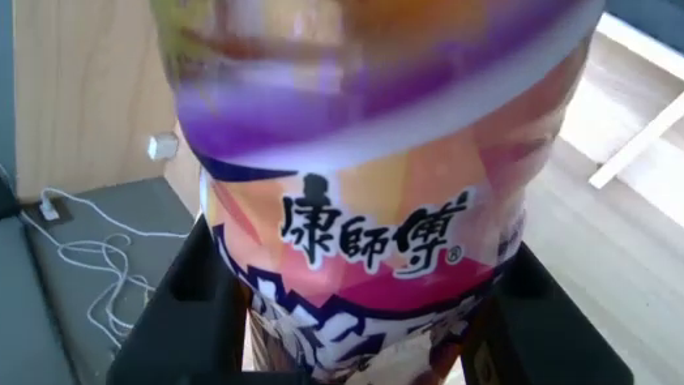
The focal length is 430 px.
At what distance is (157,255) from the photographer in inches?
53.05

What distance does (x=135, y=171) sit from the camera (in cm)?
147.3

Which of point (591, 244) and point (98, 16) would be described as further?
point (98, 16)

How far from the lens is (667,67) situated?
21.51 inches

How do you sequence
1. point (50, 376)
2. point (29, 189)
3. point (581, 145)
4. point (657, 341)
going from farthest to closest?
point (29, 189) > point (50, 376) > point (581, 145) > point (657, 341)

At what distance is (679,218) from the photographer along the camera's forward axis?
23.89 inches

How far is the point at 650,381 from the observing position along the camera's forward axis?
0.32 metres

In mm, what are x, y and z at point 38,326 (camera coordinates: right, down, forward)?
(-778, 346, 1047)

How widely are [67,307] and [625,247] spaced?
4.189 feet

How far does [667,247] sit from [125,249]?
133.4 centimetres

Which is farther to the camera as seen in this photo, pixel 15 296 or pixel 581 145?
pixel 15 296

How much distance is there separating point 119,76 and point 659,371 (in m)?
1.31

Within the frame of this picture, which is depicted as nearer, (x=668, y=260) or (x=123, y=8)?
(x=668, y=260)

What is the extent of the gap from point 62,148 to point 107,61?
0.31 metres

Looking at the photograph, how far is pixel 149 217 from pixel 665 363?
1425 mm

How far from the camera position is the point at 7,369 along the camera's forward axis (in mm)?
958

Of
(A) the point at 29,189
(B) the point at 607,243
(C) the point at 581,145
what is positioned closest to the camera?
(B) the point at 607,243

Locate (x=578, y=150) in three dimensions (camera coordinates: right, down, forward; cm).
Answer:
(35.1, -6.2, 65.8)

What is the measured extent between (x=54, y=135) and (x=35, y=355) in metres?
0.60

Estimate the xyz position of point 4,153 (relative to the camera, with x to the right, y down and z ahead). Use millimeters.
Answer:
(-1113, -129, 1334)

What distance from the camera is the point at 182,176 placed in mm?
1508

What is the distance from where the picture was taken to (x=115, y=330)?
113.4 centimetres

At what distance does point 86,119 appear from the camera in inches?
47.94
